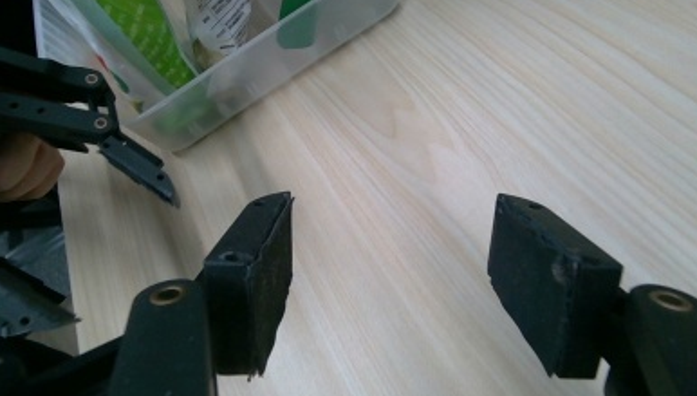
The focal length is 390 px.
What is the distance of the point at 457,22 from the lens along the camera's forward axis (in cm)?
27.2

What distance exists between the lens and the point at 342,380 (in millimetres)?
192

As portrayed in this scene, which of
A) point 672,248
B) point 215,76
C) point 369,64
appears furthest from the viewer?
point 369,64

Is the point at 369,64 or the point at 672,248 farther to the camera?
the point at 369,64

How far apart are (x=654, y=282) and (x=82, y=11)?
31.5cm

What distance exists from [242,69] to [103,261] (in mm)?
164

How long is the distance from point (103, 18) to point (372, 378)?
24.2cm

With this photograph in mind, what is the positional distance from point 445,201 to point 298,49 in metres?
0.15

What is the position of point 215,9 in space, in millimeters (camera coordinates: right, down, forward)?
(-86, -122, 253)

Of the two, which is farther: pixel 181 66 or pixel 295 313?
pixel 181 66

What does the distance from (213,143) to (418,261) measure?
0.18 metres

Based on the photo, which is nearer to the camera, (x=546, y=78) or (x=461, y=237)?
(x=461, y=237)

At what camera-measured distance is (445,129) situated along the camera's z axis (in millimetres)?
237

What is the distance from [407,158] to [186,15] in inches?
6.58

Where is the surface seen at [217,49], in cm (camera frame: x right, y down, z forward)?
(-8.6, -9.7, 25.6)

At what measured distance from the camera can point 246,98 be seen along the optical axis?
0.929 ft

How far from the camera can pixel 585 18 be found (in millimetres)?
241

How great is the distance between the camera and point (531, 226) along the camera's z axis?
3.25 inches

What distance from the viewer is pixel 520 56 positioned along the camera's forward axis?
24.3 cm

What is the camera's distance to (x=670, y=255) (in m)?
0.17

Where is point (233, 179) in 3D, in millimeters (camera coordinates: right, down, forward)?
(-79, -12, 271)

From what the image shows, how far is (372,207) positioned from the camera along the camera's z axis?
0.749ft

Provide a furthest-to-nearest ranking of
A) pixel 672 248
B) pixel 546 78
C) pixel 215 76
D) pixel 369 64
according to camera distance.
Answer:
pixel 369 64, pixel 215 76, pixel 546 78, pixel 672 248
